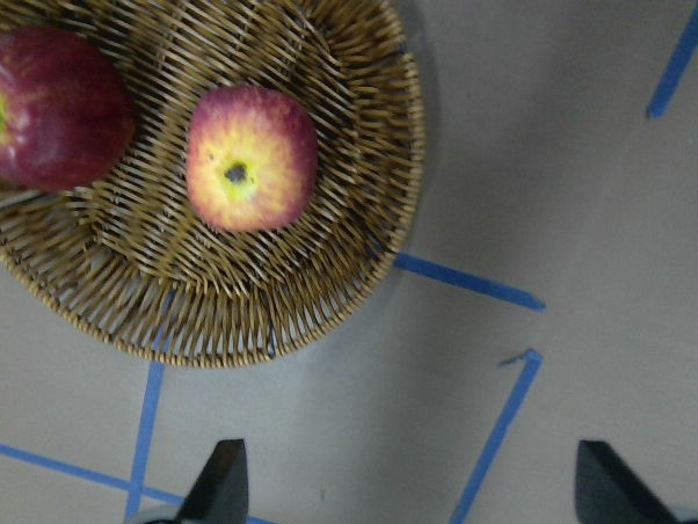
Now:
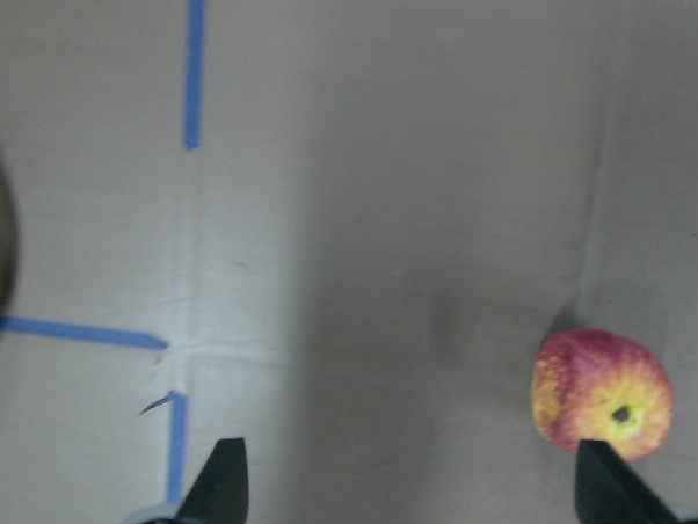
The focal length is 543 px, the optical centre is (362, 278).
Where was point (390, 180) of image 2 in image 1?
out of view
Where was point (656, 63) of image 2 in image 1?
out of view
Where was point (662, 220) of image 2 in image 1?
out of view
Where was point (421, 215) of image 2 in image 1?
out of view
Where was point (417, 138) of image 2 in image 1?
out of view
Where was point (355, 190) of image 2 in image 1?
out of view
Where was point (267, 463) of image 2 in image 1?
[584, 416]
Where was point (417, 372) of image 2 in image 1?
out of view
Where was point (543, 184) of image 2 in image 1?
out of view
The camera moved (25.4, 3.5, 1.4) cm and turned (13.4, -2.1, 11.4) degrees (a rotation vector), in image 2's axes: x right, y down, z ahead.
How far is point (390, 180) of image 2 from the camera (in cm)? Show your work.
In image 1: out of view, so can't triangulate
Depth ≈ 30.3 cm
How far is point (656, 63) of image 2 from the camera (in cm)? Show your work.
In image 1: out of view, so can't triangulate
Depth ≈ 29.1 cm
